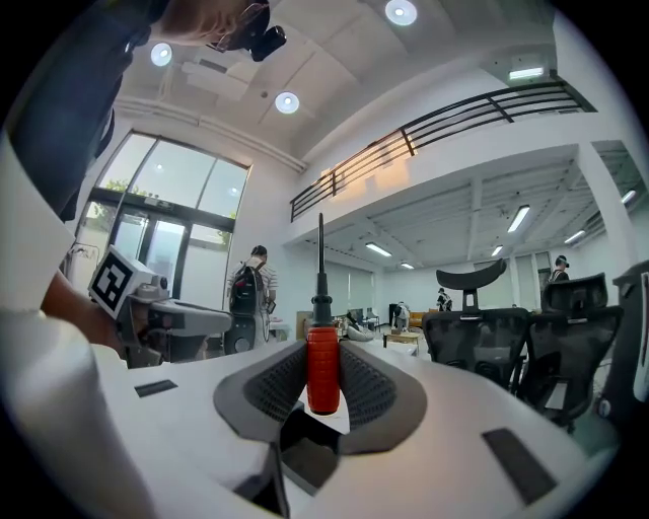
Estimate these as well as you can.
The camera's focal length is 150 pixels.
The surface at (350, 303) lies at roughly 559 cm from the camera.
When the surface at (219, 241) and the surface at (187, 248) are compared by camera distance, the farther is the surface at (219, 241).
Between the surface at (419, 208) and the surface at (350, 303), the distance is 413 cm.
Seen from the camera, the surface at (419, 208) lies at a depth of 238 cm.
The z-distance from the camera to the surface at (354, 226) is 322 cm.
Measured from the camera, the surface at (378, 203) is 200 cm away.
